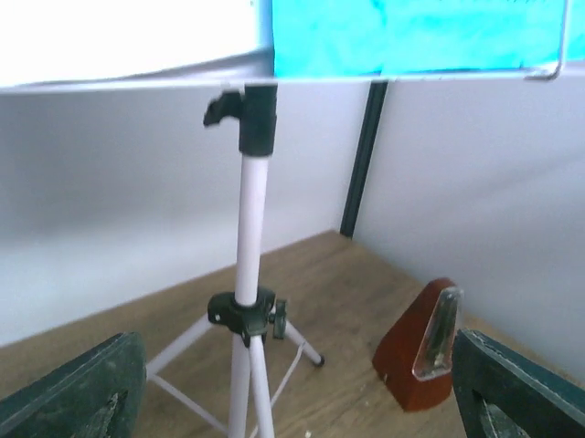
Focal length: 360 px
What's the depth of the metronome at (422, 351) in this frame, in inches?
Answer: Approximately 20.3 in.
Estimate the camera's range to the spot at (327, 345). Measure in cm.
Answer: The camera is 63.8 cm from the spot at (327, 345).
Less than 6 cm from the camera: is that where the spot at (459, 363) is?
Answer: No.
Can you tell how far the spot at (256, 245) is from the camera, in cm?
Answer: Looks like 28.4 cm.
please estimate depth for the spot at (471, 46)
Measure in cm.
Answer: Estimated at 20.5 cm.
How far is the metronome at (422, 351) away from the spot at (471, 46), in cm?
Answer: The distance is about 43.3 cm.
